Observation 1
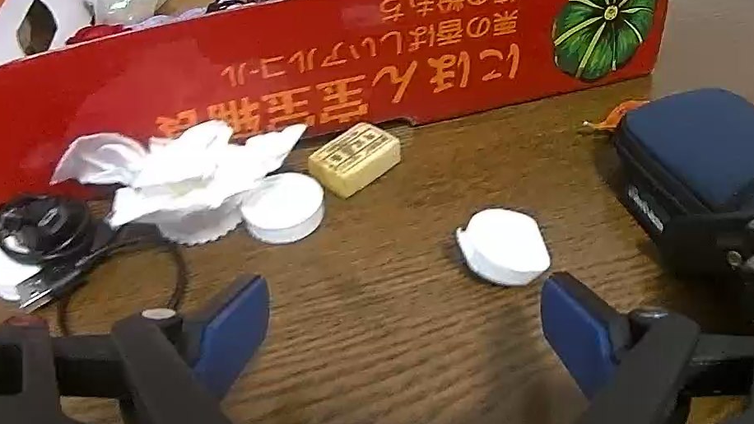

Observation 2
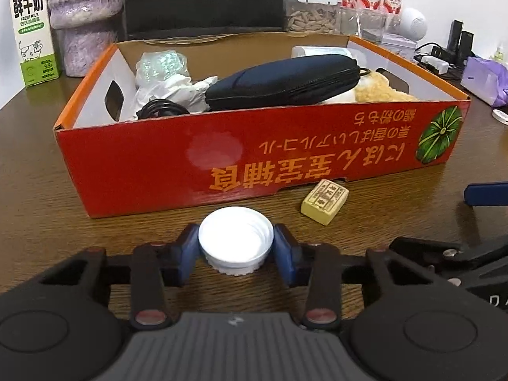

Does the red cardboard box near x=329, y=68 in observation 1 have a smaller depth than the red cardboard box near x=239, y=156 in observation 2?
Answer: No.
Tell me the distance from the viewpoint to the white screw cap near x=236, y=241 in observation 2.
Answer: 147 mm.
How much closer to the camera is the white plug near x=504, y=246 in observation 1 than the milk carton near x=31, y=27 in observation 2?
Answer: 190 mm.
